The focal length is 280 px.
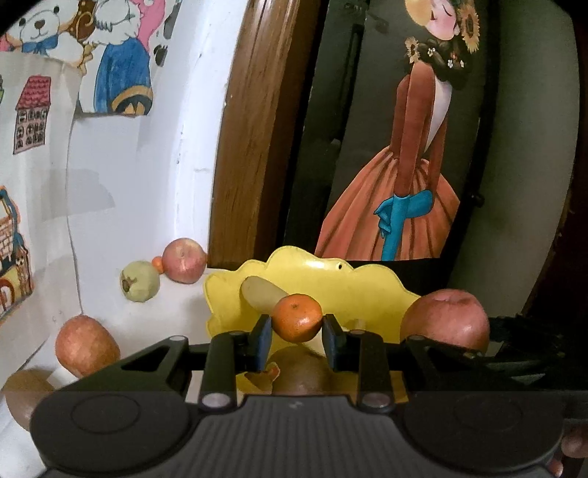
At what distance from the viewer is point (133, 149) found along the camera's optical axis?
10.71 inches

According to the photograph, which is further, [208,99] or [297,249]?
[208,99]

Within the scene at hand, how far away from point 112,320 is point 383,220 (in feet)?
2.356

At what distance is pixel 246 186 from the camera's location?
0.394 m

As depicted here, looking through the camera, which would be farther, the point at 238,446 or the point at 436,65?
the point at 436,65

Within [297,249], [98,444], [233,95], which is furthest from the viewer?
[233,95]

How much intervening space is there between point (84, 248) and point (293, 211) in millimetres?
480

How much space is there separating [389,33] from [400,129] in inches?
11.01

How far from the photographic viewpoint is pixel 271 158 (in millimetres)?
409

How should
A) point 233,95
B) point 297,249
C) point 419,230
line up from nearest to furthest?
point 297,249, point 233,95, point 419,230

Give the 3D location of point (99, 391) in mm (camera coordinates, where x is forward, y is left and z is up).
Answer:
(52, 52, -36)

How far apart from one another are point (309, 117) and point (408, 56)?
36.6cm

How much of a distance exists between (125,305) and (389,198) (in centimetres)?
70.0

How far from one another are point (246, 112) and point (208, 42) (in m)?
0.142

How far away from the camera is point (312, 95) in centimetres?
52.6

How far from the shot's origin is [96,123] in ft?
0.639

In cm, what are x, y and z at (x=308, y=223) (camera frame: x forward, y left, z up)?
(67.5, -3.1, 8.2)

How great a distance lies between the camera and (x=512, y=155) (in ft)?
2.992

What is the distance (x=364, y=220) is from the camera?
74.2 cm

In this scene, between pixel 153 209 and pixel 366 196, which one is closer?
pixel 153 209

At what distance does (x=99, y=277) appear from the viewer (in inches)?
10.26

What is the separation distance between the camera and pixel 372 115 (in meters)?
0.602

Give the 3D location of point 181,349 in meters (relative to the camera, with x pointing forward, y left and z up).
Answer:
(0.087, 0.041, -0.033)
